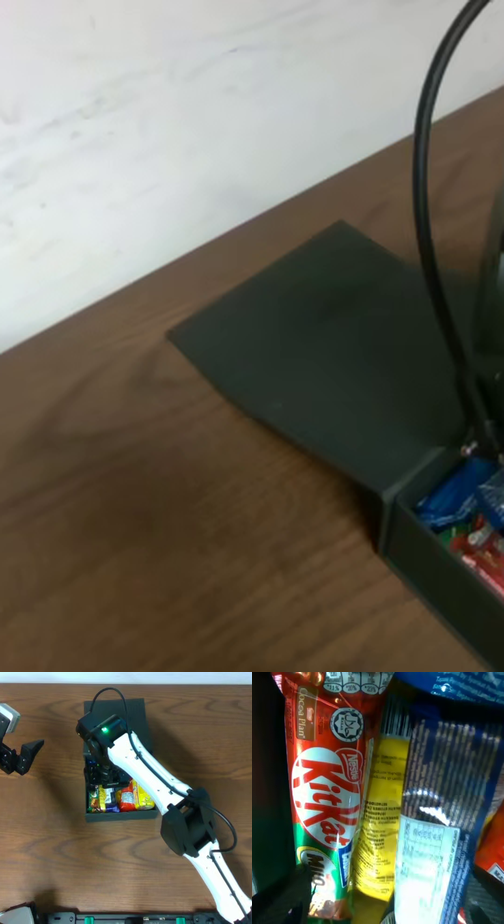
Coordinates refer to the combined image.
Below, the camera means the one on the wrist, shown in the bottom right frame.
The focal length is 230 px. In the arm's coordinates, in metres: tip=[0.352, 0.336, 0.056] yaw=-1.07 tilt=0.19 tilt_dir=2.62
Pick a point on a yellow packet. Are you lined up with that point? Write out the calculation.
Yellow packet: pixel (379, 829)
Where the gripper would land: (386, 862)
Error right in the picture ~ -0.004 m
Error up in the picture ~ 0.017 m
Picture right, in the arm's axes = (cos(yaw), sin(yaw)) = (cos(-1.07), sin(-1.07)) = (0.480, -0.877)
Picture up, in the arm's axes = (-sin(yaw), cos(yaw)) = (0.877, 0.480)
Move = error right * picture right + error up * picture up = -0.004 * (0.480, -0.877) + 0.017 * (0.877, 0.480) = (0.013, 0.012) m
New position = tip + move = (0.352, 0.336) + (0.013, 0.012) = (0.365, 0.348) m
Length of the move = sqrt(0.013**2 + 0.012**2) = 0.018 m
Lined up (within 0.02 m)? 0.018 < 0.02, so yes
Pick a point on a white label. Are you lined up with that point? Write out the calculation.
White label: pixel (436, 850)
Where the gripper would land: (386, 862)
Error right in the picture ~ 0.019 m
Error up in the picture ~ 0.020 m
Picture right, in the arm's axes = (cos(yaw), sin(yaw)) = (cos(-1.07), sin(-1.07)) = (0.480, -0.877)
Picture up, in the arm's axes = (-sin(yaw), cos(yaw)) = (0.877, 0.480)
Move = error right * picture right + error up * picture up = 0.019 * (0.480, -0.877) + 0.020 * (0.877, 0.480) = (0.027, -0.007) m
New position = tip + move = (0.352, 0.336) + (0.027, -0.007) = (0.379, 0.329) m
Length of the move = sqrt(0.027**2 + (-0.007)**2) = 0.028 m
Lined up (within 0.02 m)? 0.028 >= 0.02, so no
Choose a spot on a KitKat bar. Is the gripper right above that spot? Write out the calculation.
KitKat bar: pixel (325, 801)
Where the gripper would land: (386, 862)
Error right in the picture ~ -0.020 m
Error up in the picture ~ 0.037 m
Picture right, in the arm's axes = (cos(yaw), sin(yaw)) = (cos(-1.07), sin(-1.07)) = (0.480, -0.877)
Picture up, in the arm's axes = (-sin(yaw), cos(yaw)) = (0.877, 0.480)
Move = error right * picture right + error up * picture up = -0.020 * (0.480, -0.877) + 0.037 * (0.877, 0.480) = (0.023, 0.035) m
New position = tip + move = (0.352, 0.336) + (0.023, 0.035) = (0.375, 0.371) m
Length of the move = sqrt(0.023**2 + 0.035**2) = 0.042 m
Lined up (within 0.02 m)? 0.042 >= 0.02, so no
